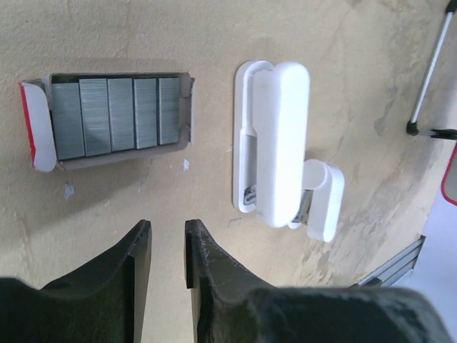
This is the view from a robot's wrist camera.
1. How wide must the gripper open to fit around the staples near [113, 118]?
about 1.1 cm
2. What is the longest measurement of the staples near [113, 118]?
about 3.4 cm
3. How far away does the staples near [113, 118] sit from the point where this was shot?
about 14.5 cm
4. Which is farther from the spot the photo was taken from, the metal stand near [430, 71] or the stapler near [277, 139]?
the metal stand
